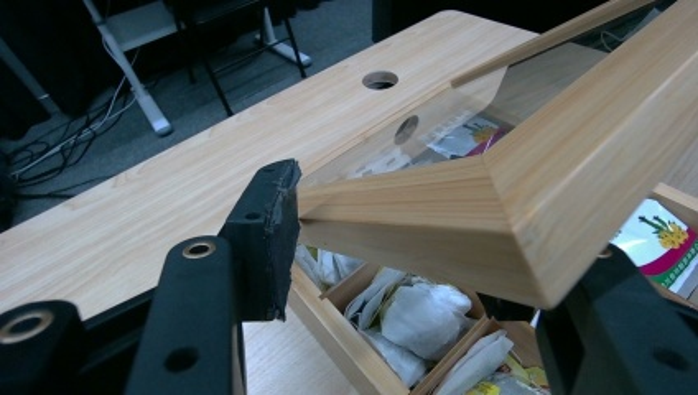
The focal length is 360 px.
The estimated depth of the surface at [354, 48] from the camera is 201.2 centimetres.
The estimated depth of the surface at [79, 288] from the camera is 31.3 centimetres.
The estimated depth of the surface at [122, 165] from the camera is 149.7 centimetres.
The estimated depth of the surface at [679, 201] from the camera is 22.6 centimetres.
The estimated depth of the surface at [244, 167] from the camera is 40.2 centimetres.
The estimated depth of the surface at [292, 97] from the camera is 48.9 centimetres.
